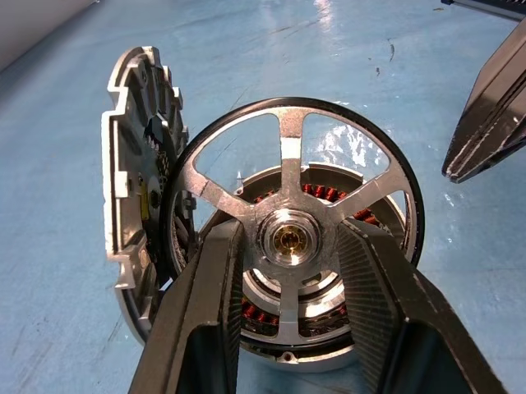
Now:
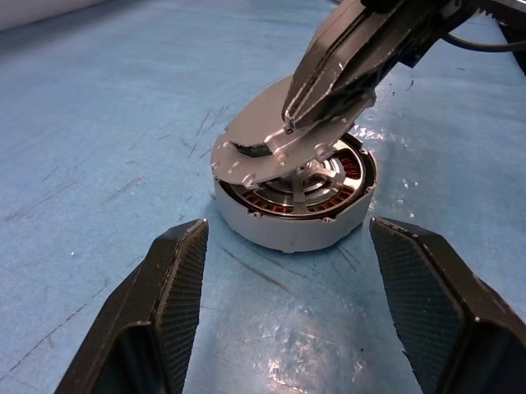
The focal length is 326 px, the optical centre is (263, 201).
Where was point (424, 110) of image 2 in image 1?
[423, 81]
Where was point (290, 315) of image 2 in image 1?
out of view
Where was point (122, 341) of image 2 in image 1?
on the gripper
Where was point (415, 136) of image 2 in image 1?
[429, 124]
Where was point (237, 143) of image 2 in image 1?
moved
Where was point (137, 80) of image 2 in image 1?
[82, 156]
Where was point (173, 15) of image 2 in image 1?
[94, 52]
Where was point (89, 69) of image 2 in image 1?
[24, 160]
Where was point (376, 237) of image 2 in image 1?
on the gripper
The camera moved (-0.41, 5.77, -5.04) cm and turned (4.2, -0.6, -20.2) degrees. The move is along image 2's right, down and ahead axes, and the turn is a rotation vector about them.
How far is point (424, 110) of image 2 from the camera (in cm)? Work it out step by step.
Match in image 1: (423, 81)
Lens distortion: small
Corrected for the turn = (423, 81) rotated by (-4.2, 0.6, 20.2) degrees = (452, 168)
Parallax in y = 168 - 110 = 58 px
Pixels from centre = 168 - 201 = -33 px
Depth = (focal length × move down - pixels from centre × move ahead) / parallax = (326 × 5.77 - (-33) × (-5.04)) / 58 = (1881.02 - 166.32) / 58 = 1714.7 / 58 = 29.6 cm
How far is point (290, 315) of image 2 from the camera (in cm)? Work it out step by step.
Match in image 1: out of view, so can't triangulate
Depth ≈ 14.6 cm
